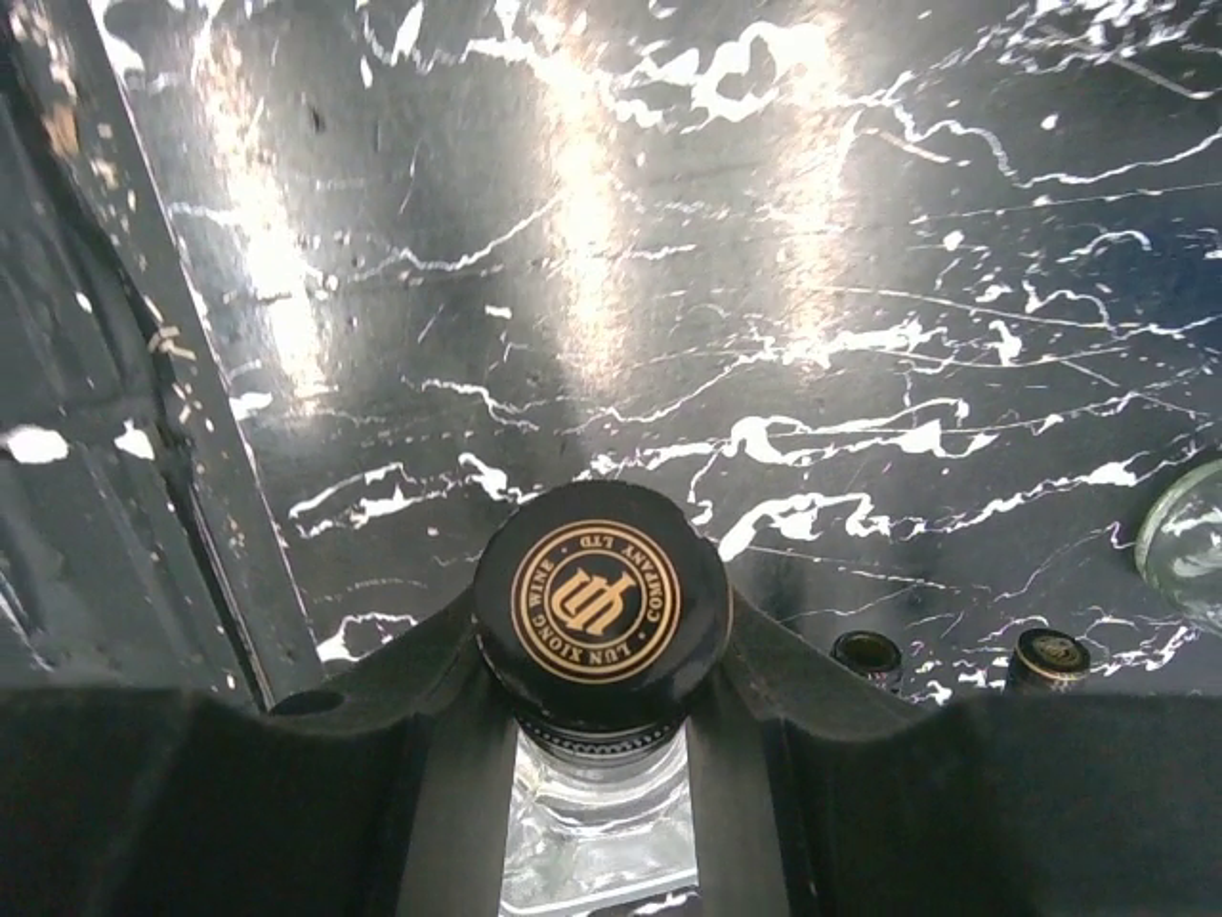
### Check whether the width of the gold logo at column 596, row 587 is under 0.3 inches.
No

